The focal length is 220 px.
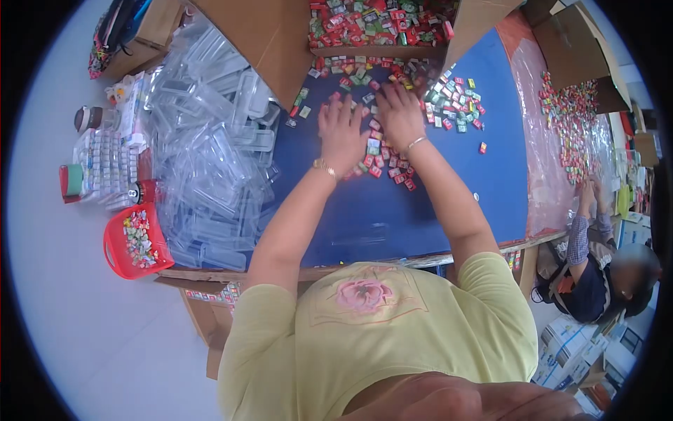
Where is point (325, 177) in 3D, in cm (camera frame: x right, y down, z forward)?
(-2.2, -6.4, 38.4)

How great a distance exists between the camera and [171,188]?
0.45m

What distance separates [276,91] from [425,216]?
15.89 inches

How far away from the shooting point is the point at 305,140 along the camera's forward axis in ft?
1.57

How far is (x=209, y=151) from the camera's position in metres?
0.40

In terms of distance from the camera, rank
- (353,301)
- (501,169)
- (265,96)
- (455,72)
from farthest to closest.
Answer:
1. (501,169)
2. (455,72)
3. (265,96)
4. (353,301)

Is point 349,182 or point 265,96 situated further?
point 349,182

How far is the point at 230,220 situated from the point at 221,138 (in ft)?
0.64

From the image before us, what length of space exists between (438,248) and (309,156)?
0.38 metres

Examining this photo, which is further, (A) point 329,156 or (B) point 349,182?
(B) point 349,182

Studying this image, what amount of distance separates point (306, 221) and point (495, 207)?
489 millimetres

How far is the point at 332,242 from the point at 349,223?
0.195 ft

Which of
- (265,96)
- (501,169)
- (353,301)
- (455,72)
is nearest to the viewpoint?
(353,301)

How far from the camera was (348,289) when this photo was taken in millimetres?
294

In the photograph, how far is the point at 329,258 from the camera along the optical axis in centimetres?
49.9

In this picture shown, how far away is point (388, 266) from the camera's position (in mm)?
378

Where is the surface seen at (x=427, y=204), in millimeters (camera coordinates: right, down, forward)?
(205, -22, 470)

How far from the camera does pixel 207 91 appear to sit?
1.202 ft

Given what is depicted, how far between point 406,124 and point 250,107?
31.4cm

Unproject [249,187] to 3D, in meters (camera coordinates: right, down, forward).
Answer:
(-0.194, -0.056, 0.446)

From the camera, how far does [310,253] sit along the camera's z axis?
1.643ft

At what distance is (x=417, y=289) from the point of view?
0.27 metres
